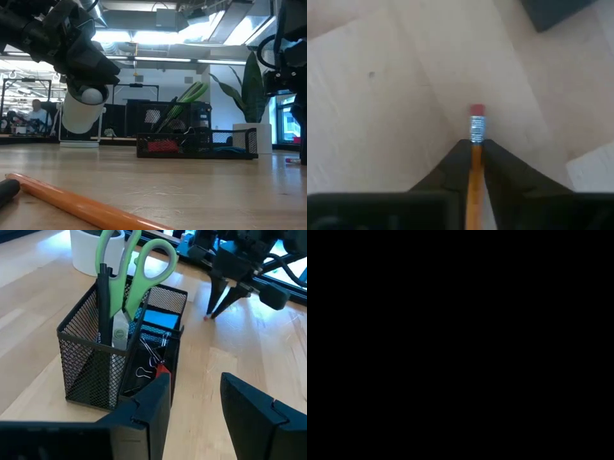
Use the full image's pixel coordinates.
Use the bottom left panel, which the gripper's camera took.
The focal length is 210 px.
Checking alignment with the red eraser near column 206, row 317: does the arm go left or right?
Right.
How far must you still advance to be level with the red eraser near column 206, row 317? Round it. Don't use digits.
Thirty-one centimetres.
